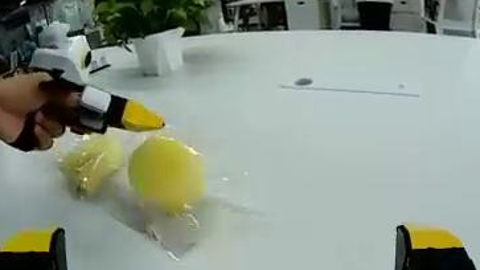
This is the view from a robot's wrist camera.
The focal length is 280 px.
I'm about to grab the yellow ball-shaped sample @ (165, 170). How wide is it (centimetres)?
9 cm
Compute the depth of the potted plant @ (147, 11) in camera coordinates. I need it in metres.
0.65 m
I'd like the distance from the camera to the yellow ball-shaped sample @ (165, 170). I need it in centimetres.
27 cm
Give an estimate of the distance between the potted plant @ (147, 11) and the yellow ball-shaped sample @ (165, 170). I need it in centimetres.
50 cm
